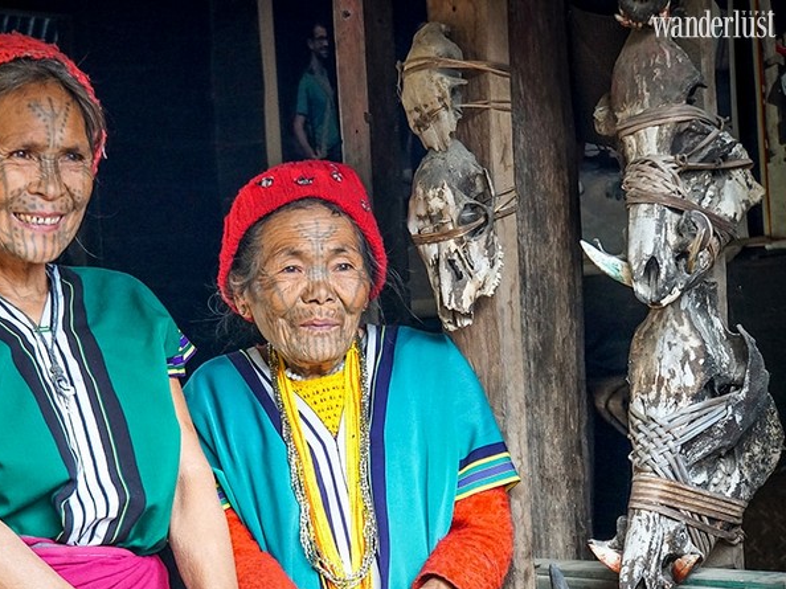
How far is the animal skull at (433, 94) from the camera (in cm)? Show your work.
Edge pixels: (434, 22), (434, 151)
Real size ≈ 29.4 cm
Size in pixels = 151 − 22 = 129 px
Focal length ≈ 1260 px
Distance = focal length × real size / size in pixels = 1260 × 29.4 / 129 = 287.2 cm
